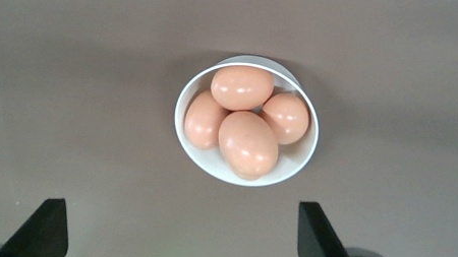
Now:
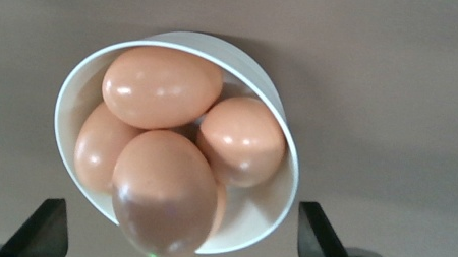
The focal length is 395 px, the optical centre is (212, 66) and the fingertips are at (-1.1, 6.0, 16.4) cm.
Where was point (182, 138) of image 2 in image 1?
[255, 115]
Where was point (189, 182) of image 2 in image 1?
[264, 137]
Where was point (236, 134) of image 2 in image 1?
[284, 113]
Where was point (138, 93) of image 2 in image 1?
[231, 91]
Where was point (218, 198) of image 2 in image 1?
[275, 148]
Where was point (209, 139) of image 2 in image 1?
[270, 116]
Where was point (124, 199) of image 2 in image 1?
[230, 146]
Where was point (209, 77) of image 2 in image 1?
[268, 82]
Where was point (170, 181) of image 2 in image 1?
[254, 136]
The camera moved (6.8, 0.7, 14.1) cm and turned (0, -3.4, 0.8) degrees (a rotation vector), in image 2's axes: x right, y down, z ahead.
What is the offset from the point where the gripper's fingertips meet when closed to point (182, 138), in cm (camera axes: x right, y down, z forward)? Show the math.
Same point in image 1: (255, 115)
Lens distortion: small
Without the rotation = (255, 115) rotated by (0, 3.4, -0.8) degrees = (280, 115)
Shift in x = 280 - 182 = 98 px
Pixels from centre = 280 - 212 = 68 px
Depth = (focal length * move right - pixels from centre * move ahead) / shift = (395 * 6.8 - 68 * 14.1) / 98 = (2686 - 958.8) / 98 = 1727.2 / 98 = 17.6 cm
Right of the camera = (x - centre x) * depth / focal length = (182 - 212) * 17.6 / 395 = -1.3 cm
Down from the camera = (y - centre y) * depth / focal length = (138 - 66) * 17.6 / 395 = 3.2 cm
Offset = (right, down, depth) - fingertips = (-1.3, 3.2, 17.6) - (-1.1, 6.0, 16.4) = (-0.2, -2.8, 1.2) cm
Would the fingertips close on that exact spot? no
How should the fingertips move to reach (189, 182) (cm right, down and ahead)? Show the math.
Same point in image 1: (264, 137)
Lens distortion: small
Without the rotation = (264, 137) rotated by (0, 3.4, -0.8) degrees = (289, 137)
Shift in x = 289 - 189 = 100 px
Pixels from centre = 289 - 212 = 77 px
Depth = (focal length * move right - pixels from centre * move ahead) / shift = (395 * 6.8 - 77 * 14.1) / 100 = (2686 - 1085.7) / 100 = 1600.3 / 100 = 16.0 cm
Right of the camera = (x - centre x) * depth / focal length = (189 - 212) * 16.0 / 395 = -0.9 cm
Down from the camera = (y - centre y) * depth / focal length = (182 - 66) * 16.0 / 395 = 4.7 cm
Offset = (right, down, depth) - fingertips = (-0.9, 4.7, 16.0) - (-1.1, 6.0, 16.4) = (0.2, -1.3, -0.4) cm
Would the fingertips close on that exact spot? maybe
